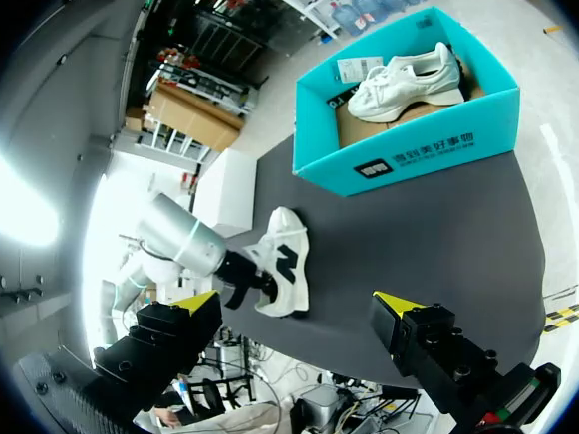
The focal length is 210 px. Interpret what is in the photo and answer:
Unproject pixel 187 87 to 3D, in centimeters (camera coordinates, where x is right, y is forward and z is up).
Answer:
(-162.6, 259.9, 205.9)

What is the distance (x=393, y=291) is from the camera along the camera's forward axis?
33.9 cm

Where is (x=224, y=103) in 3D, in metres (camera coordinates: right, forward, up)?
(-1.095, 3.049, 1.908)

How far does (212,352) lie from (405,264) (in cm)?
215.0

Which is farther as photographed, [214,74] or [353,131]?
[214,74]

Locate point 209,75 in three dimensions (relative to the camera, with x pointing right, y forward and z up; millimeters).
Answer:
(-1337, 2736, 2347)

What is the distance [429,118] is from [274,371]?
2.088 metres

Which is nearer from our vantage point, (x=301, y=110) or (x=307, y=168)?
(x=307, y=168)

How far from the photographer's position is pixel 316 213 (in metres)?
0.536

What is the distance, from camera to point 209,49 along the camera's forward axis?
9.761 feet

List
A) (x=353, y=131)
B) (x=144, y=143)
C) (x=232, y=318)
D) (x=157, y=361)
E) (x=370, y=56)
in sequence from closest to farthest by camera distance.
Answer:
(x=157, y=361), (x=370, y=56), (x=353, y=131), (x=232, y=318), (x=144, y=143)

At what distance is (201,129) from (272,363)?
3.581 m

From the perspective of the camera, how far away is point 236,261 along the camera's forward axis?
42.1 cm

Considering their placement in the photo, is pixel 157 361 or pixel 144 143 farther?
pixel 144 143

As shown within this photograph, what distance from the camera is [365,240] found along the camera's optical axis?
41.2cm

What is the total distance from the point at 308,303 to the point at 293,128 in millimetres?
1982

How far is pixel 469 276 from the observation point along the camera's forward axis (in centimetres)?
23.5

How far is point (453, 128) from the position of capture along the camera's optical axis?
0.201 meters

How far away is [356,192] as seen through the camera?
0.444m

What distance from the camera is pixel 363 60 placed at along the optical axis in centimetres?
36.7

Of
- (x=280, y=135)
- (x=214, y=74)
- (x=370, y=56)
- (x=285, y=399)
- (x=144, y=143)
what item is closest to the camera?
(x=370, y=56)

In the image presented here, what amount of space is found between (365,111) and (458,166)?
236 mm

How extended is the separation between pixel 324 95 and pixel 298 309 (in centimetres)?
56.5
